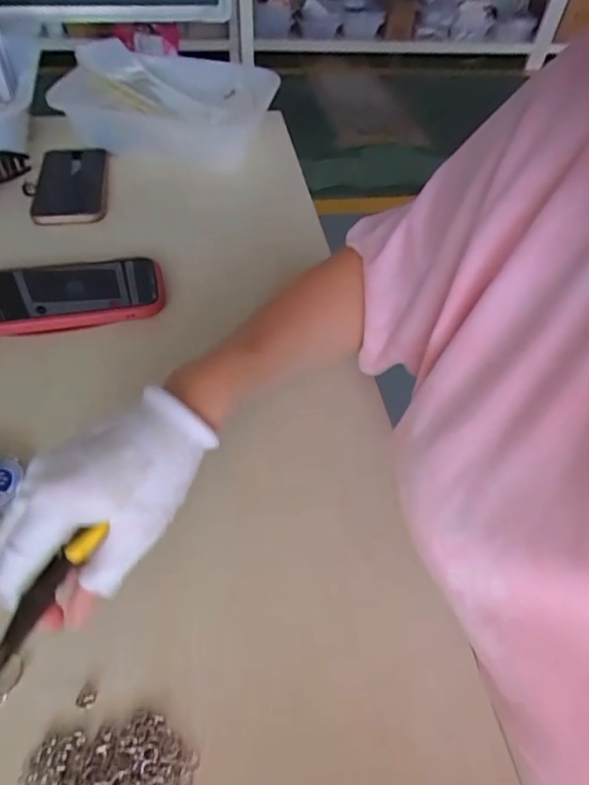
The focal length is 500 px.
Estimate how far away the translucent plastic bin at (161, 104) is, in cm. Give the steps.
Edges: (53, 86), (259, 127)
Actual span ≈ 26.3 cm
Span in the image = √((259 - 53)² + (127 - 86)²) = 210 px
Depth = focal length · actual span / span in the image = 500 · 26.3 / 210 = 62.6 cm
